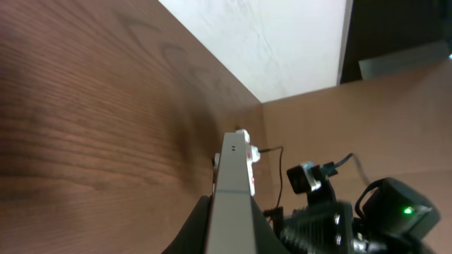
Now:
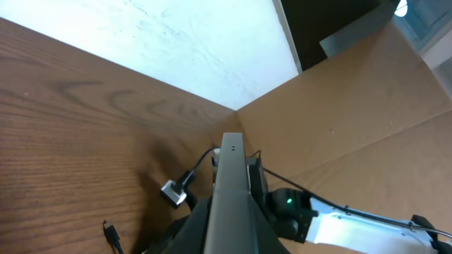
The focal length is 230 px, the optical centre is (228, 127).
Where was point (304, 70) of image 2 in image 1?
[341, 83]
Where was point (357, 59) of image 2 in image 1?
[401, 88]
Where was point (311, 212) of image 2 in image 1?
moved
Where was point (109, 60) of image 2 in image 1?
[170, 11]
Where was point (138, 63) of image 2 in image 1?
[194, 24]
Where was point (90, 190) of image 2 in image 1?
[128, 128]
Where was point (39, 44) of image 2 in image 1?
out of view
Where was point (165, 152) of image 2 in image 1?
[196, 118]
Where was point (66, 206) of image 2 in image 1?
[106, 135]
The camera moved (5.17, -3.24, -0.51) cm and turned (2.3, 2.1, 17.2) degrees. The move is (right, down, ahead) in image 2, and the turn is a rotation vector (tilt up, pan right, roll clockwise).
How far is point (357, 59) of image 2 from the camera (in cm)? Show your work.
Same point in image 1: (401, 88)
Lens distortion: small
With the camera's turn undone = (401, 88) rotated by (-2.3, -2.1, -17.2) degrees = (370, 52)
Shift in x = 370 - 357 = 13 px
Pixels from centre = 370 - 228 = 142 px
Depth = (focal length * move right - pixels from centre * move ahead) / shift = (230 * 5.17 - 142 * (-0.51)) / 13 = (1189.1 - (-72.42)) / 13 = 1261.52 / 13 = 97.0 cm
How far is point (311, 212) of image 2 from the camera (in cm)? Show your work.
Same point in image 1: it moved, so can't triangulate
Depth by eye ~ 34.8 cm
